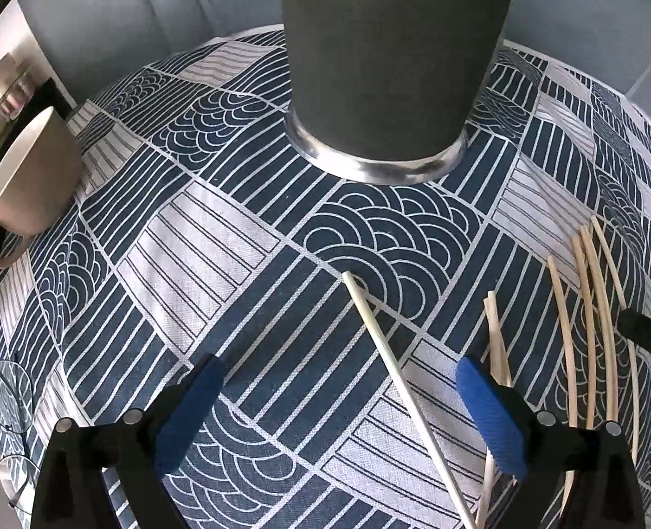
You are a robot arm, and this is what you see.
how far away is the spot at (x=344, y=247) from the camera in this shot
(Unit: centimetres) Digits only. 13.2
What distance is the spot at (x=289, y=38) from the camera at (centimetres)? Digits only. 10.1
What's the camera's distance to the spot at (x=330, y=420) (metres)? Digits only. 0.103
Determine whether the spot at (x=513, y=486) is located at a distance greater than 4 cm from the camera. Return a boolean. True
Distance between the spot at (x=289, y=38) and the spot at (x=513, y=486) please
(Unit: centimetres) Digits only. 23.5
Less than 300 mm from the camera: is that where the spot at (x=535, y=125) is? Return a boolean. True
